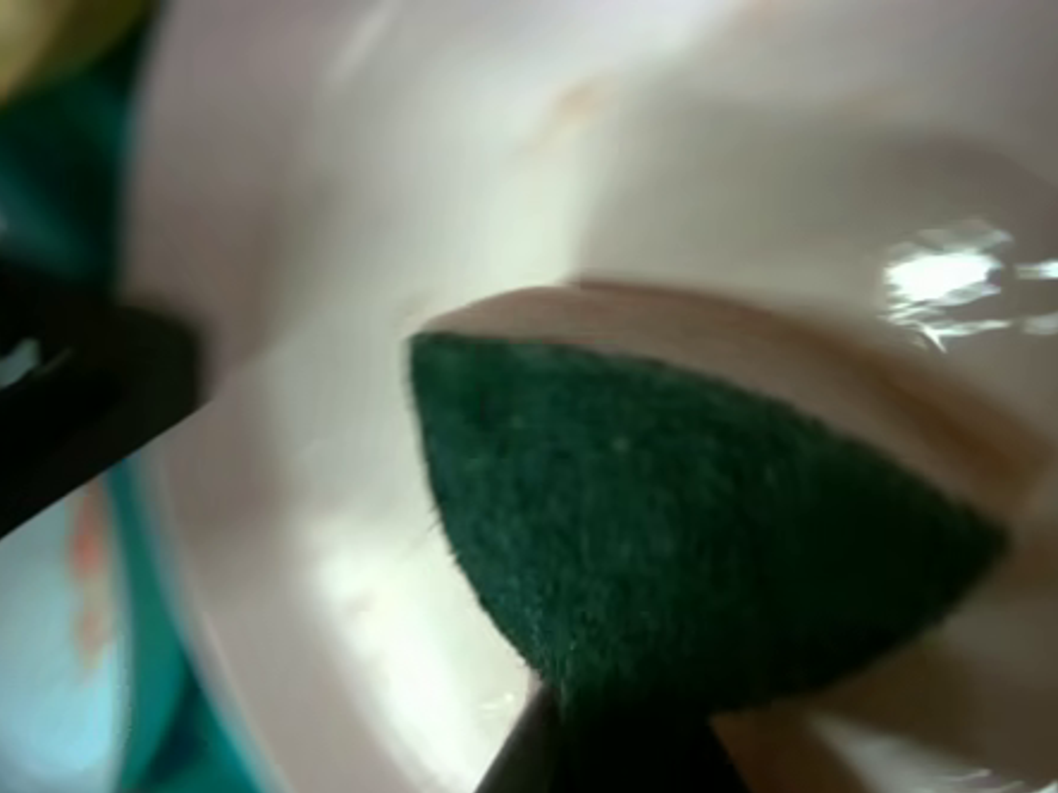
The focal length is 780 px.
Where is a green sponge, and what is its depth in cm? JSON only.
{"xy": [705, 552], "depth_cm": 7.3}
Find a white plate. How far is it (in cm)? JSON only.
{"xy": [414, 156], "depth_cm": 10.5}
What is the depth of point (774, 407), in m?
0.072
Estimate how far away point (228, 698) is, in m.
0.141
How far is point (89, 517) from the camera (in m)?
0.164
